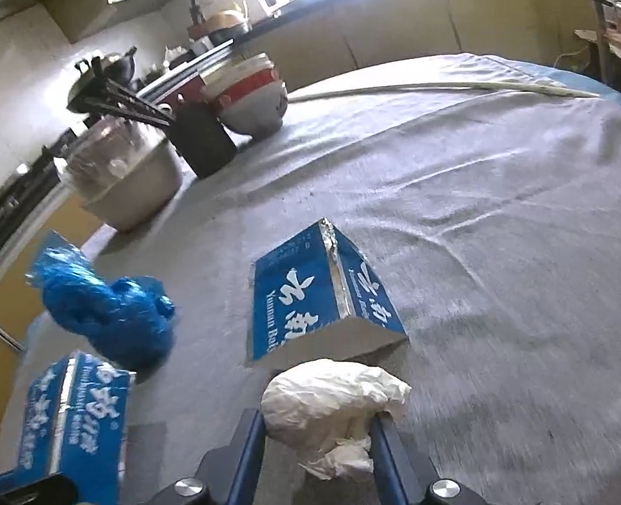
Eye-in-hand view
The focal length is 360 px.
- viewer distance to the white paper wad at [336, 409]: 10.5cm.
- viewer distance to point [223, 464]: 7.7cm.
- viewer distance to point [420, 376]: 15.7cm.
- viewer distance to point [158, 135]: 49.9cm.
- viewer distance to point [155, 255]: 39.4cm.
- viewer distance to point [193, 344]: 24.7cm.
